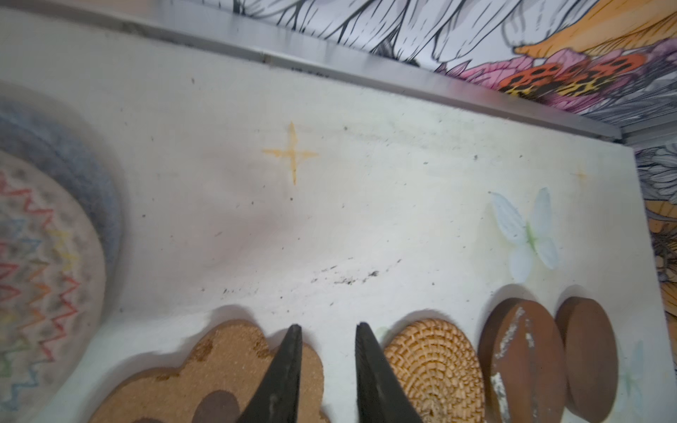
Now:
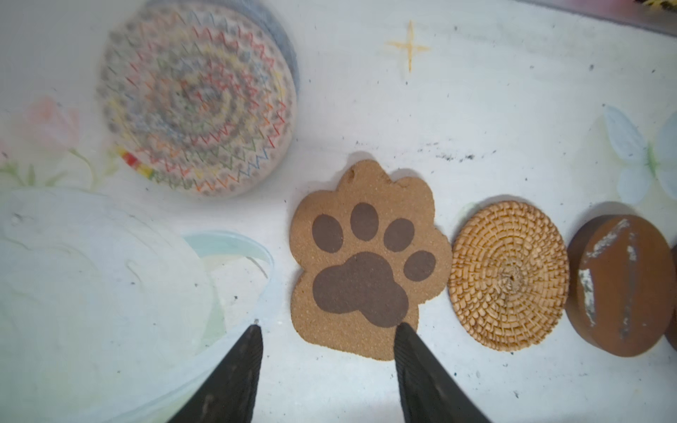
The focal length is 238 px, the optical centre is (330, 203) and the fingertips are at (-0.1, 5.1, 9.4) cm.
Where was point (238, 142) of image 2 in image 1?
out of view
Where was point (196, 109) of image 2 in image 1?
out of view
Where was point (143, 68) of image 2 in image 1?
out of view
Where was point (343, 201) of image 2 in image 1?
[186, 391]
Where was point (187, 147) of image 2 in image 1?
out of view
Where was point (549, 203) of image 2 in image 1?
[456, 304]
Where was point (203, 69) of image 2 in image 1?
out of view
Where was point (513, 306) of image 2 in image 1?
out of view
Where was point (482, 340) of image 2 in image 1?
out of view
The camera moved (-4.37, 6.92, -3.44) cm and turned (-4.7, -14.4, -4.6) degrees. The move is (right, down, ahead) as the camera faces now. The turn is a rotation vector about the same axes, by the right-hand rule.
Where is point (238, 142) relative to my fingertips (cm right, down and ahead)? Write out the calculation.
Match in image 1: out of view, so can't triangulate
Depth ≈ 14.3 cm
Right of the camera ≈ -5.5 cm
Down from the camera ≈ -3.4 cm
Offset = (right, down, depth) - fingertips = (-5.5, -3.4, 14.3) - (-0.1, 5.1, 9.4) = (-5.4, -8.5, 4.9) cm
Would the fingertips close on that exact spot? no
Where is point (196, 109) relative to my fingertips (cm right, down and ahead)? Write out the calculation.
Match in image 1: out of view, so can't triangulate
Depth ≈ 14.0 cm
Right of the camera ≈ -7.9 cm
Down from the camera ≈ -5.2 cm
Offset = (right, down, depth) - fingertips = (-7.9, -5.2, 14.0) - (-0.1, 5.1, 9.4) = (-7.8, -10.3, 4.6) cm
Would the fingertips close on that exact spot? no
